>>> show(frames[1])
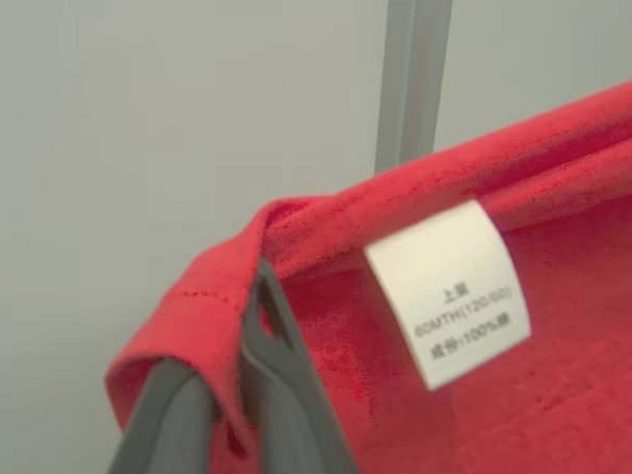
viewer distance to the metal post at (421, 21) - 478 millimetres
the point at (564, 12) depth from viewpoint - 554 millimetres
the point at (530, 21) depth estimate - 538 millimetres
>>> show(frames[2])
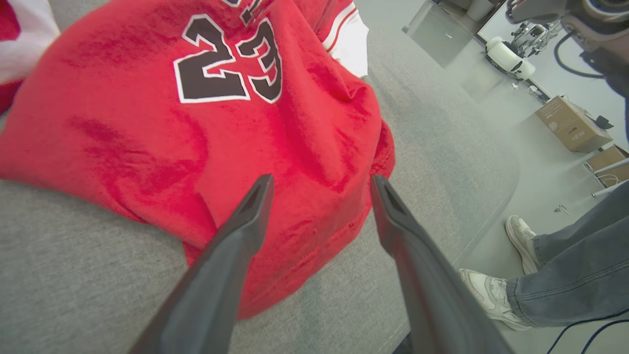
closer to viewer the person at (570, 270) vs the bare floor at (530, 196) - The person
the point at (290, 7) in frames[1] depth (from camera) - 402 millimetres
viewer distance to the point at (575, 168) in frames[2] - 1802 millimetres
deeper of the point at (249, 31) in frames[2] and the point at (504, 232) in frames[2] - The point at (504, 232) in frames[2]
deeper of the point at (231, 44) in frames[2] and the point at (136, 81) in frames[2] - The point at (231, 44) in frames[2]
